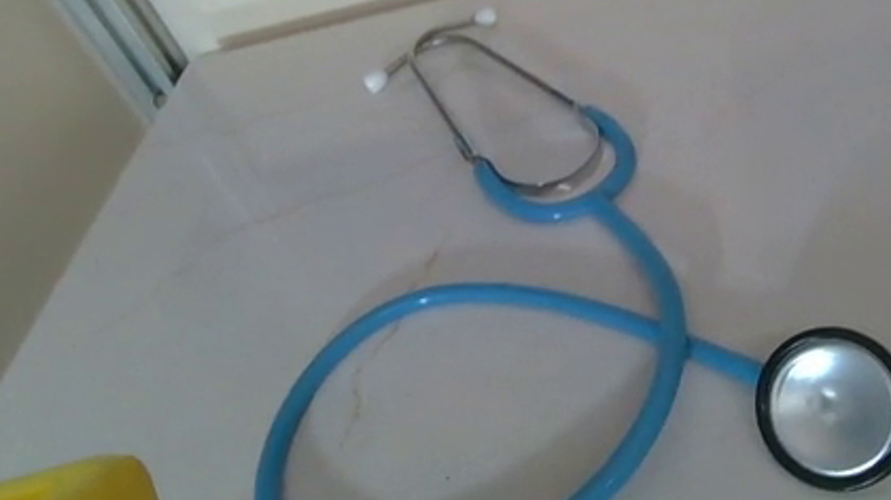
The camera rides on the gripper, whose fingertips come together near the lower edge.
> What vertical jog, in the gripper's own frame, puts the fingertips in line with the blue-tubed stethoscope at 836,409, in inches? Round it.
4 down
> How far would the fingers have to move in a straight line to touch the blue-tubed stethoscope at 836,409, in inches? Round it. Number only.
7
